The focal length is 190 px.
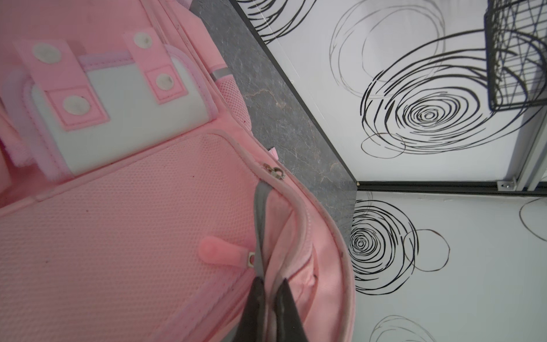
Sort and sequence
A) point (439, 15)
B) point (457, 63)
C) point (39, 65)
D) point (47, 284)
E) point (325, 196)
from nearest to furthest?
point (47, 284)
point (39, 65)
point (439, 15)
point (457, 63)
point (325, 196)

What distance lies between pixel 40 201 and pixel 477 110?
0.65 metres

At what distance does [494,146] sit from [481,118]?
10.4 cm

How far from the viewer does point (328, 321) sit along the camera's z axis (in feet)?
0.30

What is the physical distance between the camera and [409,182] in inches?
27.78

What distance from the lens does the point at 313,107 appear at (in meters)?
0.54

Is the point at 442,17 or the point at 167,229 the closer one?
the point at 167,229

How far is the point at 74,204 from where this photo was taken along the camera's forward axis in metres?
0.11

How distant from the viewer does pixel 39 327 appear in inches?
3.37

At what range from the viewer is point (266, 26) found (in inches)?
15.68

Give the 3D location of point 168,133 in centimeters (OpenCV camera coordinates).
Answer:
(-8.4, -2.8, 15.5)

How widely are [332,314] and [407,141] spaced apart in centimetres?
59.4

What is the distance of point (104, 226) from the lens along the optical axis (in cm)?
10.6

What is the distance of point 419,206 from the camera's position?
67.5cm

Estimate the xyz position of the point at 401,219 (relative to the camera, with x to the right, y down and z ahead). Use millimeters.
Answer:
(449, 160, 688)

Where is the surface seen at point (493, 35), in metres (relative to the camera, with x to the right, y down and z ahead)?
(0.334, -0.192, 0.306)

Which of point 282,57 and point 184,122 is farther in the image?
point 282,57

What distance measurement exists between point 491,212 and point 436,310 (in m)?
0.30

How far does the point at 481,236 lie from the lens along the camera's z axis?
0.55 m

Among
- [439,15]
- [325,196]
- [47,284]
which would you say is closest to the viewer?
[47,284]

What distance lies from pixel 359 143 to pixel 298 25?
366 millimetres

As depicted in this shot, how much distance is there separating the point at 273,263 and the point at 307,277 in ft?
0.07

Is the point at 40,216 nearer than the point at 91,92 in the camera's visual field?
Yes
